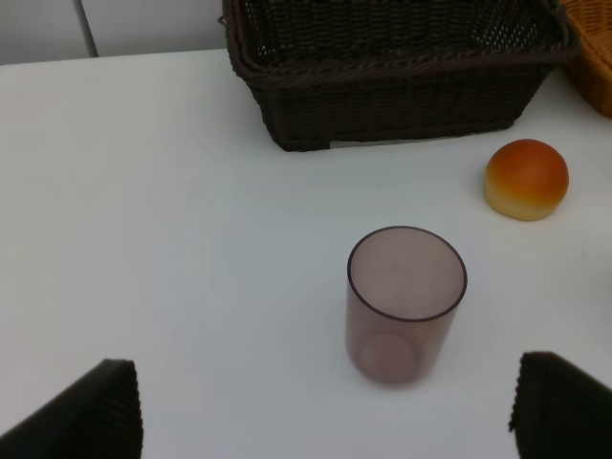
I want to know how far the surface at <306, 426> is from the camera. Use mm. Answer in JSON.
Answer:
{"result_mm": 374}
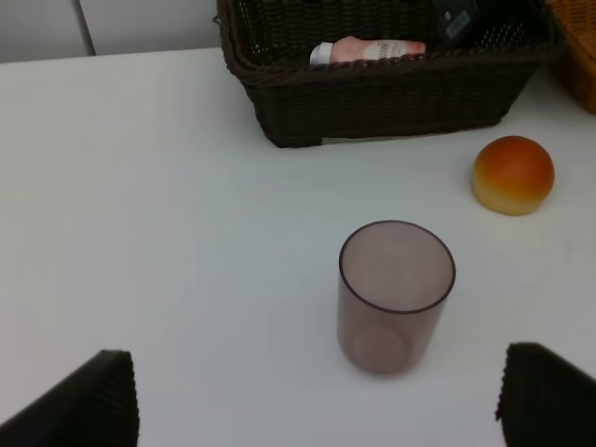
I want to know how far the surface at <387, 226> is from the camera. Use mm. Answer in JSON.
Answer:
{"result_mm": 361}
